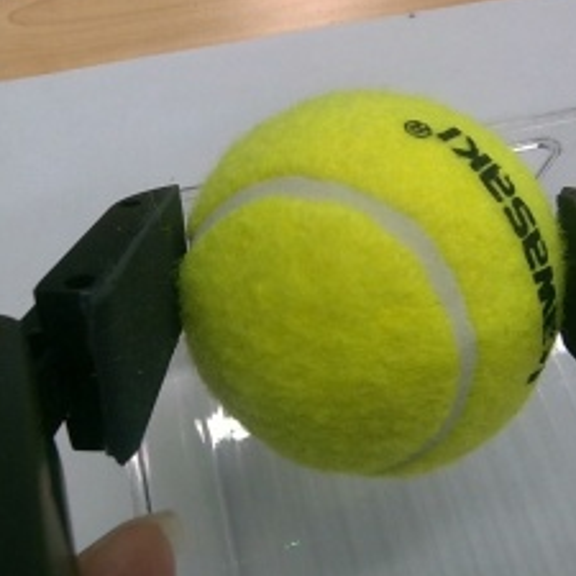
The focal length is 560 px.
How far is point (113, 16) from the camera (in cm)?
28.6
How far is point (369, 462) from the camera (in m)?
0.10
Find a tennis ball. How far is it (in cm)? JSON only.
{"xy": [372, 272], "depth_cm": 8.2}
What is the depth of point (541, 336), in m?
0.09
